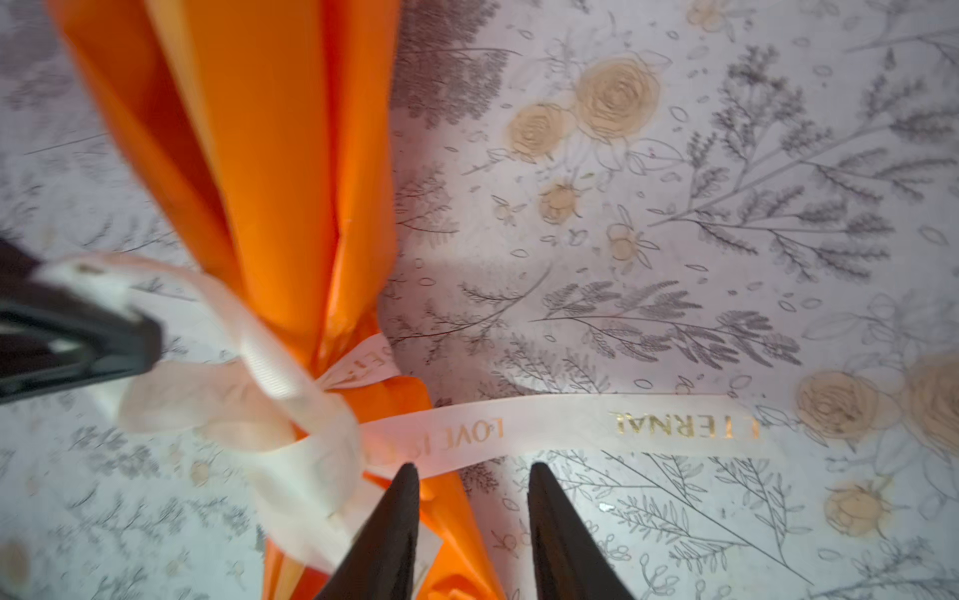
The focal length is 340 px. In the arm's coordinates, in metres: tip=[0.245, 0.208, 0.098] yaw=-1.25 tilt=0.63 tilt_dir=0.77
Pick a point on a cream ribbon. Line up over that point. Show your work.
Cream ribbon: at (571, 423)
Spot straight below the gripper: (520, 409)
Offset right in the image ≈ 0.026 m
Offset up in the image ≈ -0.005 m
Image right, in the arm's axes = (cos(yaw), sin(yaw)) = (cos(-1.25), sin(-1.25)) = (0.315, -0.949)
Image up, in the arm's axes = (-sin(yaw), cos(yaw)) = (0.949, 0.315)
Move = offset right * image right + offset up * image up = 0.026 * (0.315, -0.949) + (-0.005) * (0.949, 0.315) = (0.003, -0.026) m
New position = tip + move = (0.245, 0.208) + (0.003, -0.026) = (0.248, 0.182) m
Distance to move = sqrt(0.003^2 + (-0.026)^2) = 0.026 m
Lined up already (within 0.02 m)? 0.026 >= 0.02, so no
